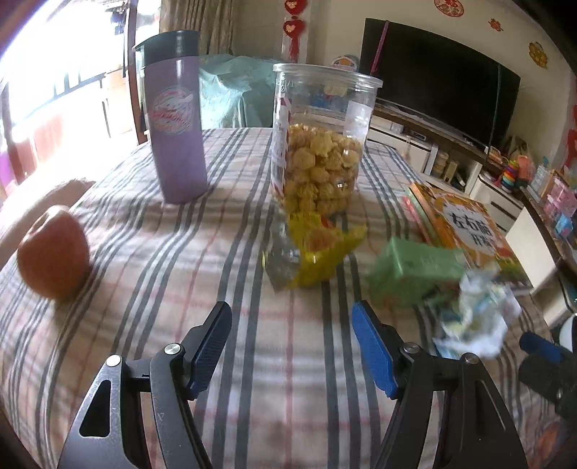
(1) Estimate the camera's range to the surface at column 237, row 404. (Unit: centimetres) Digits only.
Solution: 8.3
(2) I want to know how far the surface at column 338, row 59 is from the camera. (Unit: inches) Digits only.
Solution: 52.3
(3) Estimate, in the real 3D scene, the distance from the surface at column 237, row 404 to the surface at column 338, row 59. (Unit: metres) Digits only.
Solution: 2.100
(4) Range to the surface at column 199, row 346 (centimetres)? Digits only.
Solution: 7.2
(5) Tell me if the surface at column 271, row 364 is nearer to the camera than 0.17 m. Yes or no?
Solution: Yes.
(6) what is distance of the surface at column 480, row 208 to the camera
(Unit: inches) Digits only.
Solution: 7.7
